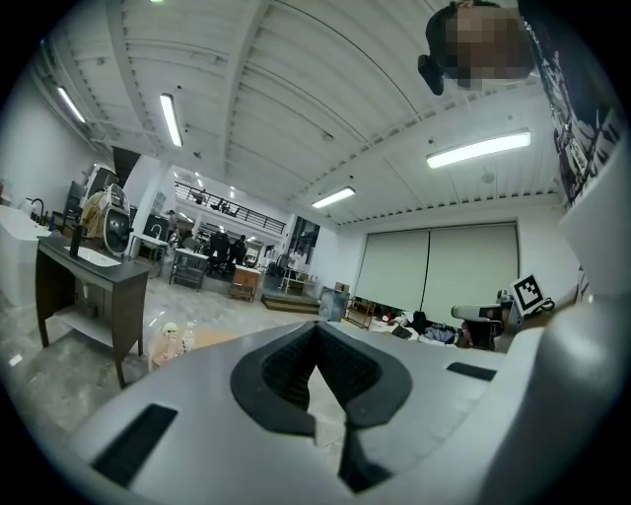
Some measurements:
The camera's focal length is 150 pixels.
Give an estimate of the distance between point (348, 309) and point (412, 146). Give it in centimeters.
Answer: ~363.1 centimeters
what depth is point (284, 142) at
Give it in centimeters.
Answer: ~202.2 centimeters
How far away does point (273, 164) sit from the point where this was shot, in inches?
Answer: ~103.6 inches
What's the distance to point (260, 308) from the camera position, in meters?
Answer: ~3.171 meters
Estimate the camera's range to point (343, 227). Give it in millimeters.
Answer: ~4849 millimeters
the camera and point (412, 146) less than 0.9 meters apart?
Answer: Nope
